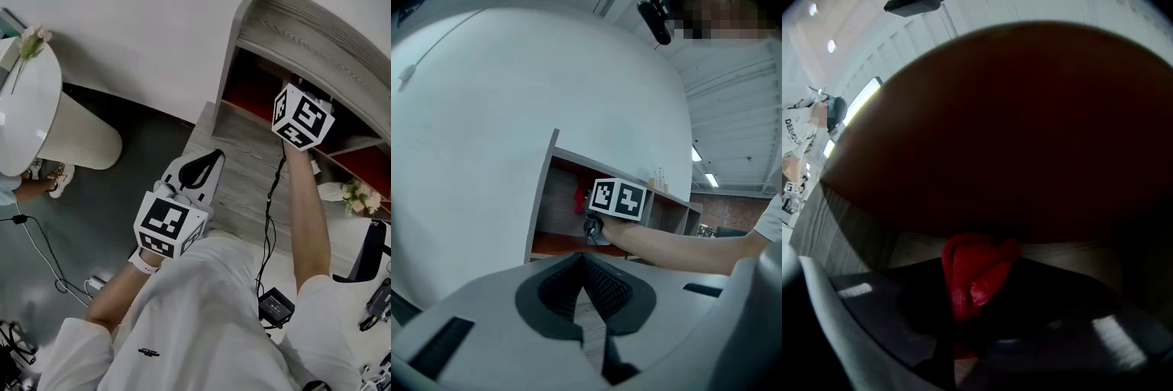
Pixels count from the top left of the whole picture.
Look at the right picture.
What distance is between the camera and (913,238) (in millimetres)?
145

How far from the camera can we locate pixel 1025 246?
10.7 centimetres

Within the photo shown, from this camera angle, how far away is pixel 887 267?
124 mm

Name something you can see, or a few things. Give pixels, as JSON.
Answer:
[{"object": "red cloth", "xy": [975, 279]}]

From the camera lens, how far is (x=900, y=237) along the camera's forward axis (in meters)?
0.150

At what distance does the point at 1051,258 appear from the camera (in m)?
0.093

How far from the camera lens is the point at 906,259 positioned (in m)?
0.128
